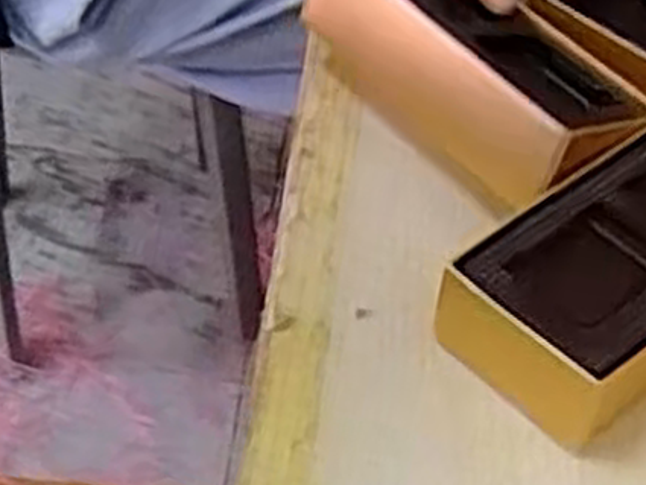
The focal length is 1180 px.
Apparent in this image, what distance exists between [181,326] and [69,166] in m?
0.287

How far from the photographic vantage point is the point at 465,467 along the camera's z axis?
12.25 inches

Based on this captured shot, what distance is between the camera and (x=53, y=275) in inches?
51.83

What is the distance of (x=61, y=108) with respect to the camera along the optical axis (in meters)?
1.475

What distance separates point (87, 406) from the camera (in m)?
1.182

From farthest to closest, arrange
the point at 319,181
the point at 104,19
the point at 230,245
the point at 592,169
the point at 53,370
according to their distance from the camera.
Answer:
the point at 230,245 > the point at 53,370 > the point at 104,19 > the point at 319,181 > the point at 592,169

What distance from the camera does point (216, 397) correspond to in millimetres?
1181

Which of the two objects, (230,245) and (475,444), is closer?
(475,444)

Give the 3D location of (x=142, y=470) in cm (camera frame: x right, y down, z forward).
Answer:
(-17.4, 22.0, 114.1)

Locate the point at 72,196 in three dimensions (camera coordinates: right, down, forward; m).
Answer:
(-0.289, -0.052, 1.396)

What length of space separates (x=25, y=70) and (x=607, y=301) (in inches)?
49.57

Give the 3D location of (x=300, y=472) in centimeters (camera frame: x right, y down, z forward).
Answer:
(-0.6, 6.0, 30.9)

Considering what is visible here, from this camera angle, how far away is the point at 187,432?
1.147 meters

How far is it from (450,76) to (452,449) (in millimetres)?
117

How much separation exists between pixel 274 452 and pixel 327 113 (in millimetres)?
139

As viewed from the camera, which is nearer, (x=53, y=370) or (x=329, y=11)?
(x=329, y=11)

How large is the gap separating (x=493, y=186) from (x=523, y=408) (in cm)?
7.1

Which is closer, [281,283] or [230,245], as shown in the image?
[281,283]

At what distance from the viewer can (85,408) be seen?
118.2 cm

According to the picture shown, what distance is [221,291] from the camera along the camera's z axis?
1.292 meters

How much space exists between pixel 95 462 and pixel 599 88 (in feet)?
2.853

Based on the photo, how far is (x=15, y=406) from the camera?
1.186m

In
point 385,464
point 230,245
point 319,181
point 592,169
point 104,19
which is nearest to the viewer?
point 385,464
